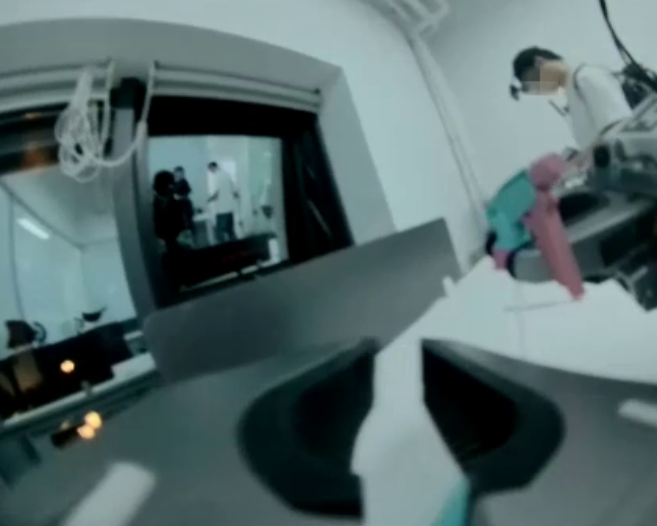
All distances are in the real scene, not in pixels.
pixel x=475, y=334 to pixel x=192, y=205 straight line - 1.174 metres
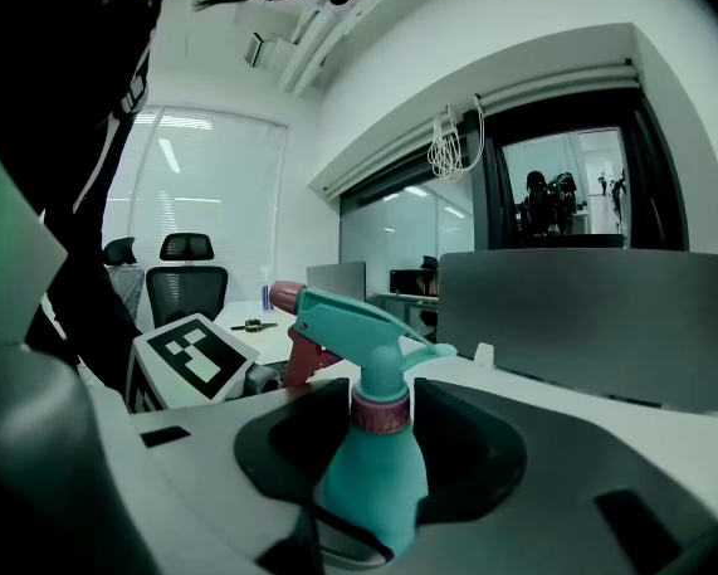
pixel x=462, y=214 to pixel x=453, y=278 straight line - 0.869 metres
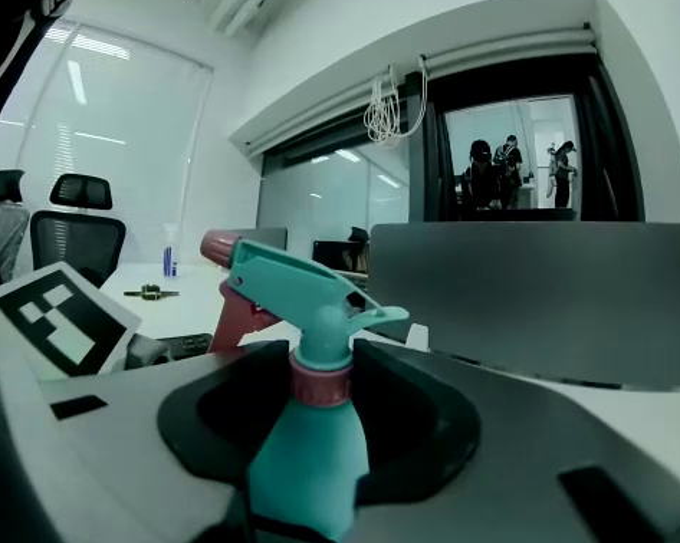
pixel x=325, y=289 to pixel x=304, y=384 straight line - 0.045 metres
